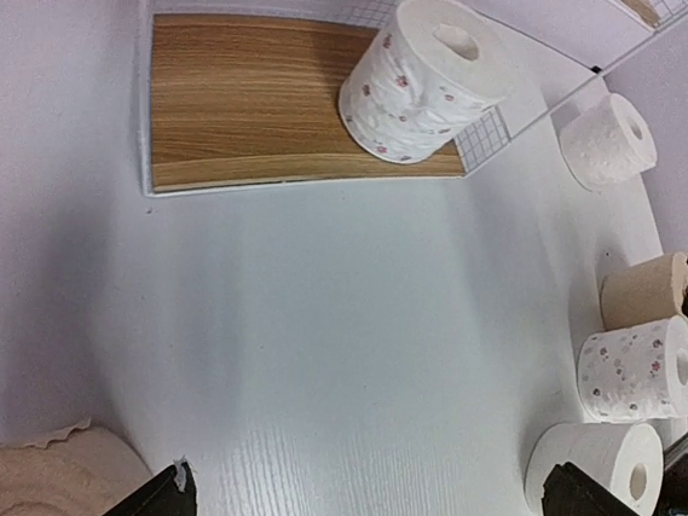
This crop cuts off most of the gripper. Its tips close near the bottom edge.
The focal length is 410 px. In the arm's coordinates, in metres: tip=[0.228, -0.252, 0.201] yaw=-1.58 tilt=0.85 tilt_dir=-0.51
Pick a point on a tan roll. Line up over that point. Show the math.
Tan roll: pixel (59, 480)
Where the gripper would land: (233, 428)
Offset right in the picture ≈ -0.097 m
Offset up in the picture ≈ -0.021 m
Picture right, in the arm's axes = (cos(yaw), sin(yaw)) = (cos(-1.58), sin(-1.58)) = (-0.009, -1.000)
Picture up, in the arm's axes = (-sin(yaw), cos(yaw)) = (1.000, -0.009)
Move = offset right * picture right + offset up * picture up = -0.097 * (-0.009, -1.000) + (-0.021) * (1.000, -0.009) = (-0.020, 0.097) m
Target = tip + move = (0.228, -0.252) + (-0.020, 0.097) = (0.208, -0.155) m
Distance to move = sqrt((-0.020)^2 + 0.097^2) = 0.099 m
Lined up to begin with (within 0.02 m)? 0.099 >= 0.02, so no
